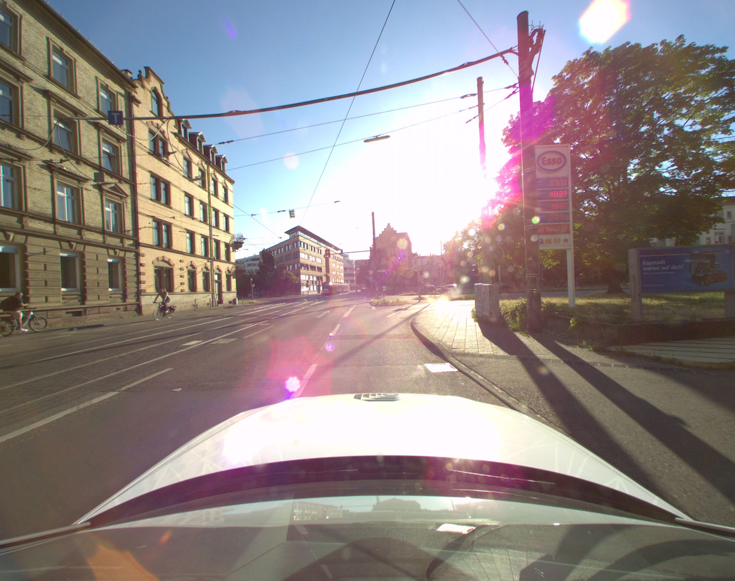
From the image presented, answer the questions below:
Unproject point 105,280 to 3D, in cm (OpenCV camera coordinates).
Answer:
(-1616, -47, 1661)

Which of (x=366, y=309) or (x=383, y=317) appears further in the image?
(x=366, y=309)

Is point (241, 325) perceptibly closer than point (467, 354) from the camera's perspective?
No

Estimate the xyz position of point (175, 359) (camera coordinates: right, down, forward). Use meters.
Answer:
(-4.59, 1.61, 6.41)

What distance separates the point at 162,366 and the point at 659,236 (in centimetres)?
2023

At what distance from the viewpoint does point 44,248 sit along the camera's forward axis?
44.4 feet

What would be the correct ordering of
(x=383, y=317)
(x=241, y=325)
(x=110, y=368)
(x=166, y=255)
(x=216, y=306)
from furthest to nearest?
(x=216, y=306) > (x=166, y=255) > (x=383, y=317) > (x=241, y=325) > (x=110, y=368)

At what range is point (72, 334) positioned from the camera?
39.3ft

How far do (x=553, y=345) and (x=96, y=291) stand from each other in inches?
884

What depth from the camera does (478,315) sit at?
35.0 ft

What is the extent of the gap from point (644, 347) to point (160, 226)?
2774cm

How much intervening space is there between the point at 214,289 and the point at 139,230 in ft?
35.1

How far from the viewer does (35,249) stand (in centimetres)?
1310

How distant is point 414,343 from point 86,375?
7.06 m

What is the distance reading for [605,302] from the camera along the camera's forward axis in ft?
43.8

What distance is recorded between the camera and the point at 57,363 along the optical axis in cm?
643

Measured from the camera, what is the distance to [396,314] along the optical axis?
52.2ft

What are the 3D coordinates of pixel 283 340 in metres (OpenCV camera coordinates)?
(-2.73, 1.55, 8.46)

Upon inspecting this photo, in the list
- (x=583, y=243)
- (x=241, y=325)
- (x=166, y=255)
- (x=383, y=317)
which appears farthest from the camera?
(x=166, y=255)

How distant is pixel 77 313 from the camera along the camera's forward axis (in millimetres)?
15162

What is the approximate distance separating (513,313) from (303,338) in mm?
7048

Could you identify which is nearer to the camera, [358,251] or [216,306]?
[216,306]

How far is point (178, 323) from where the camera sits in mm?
14537
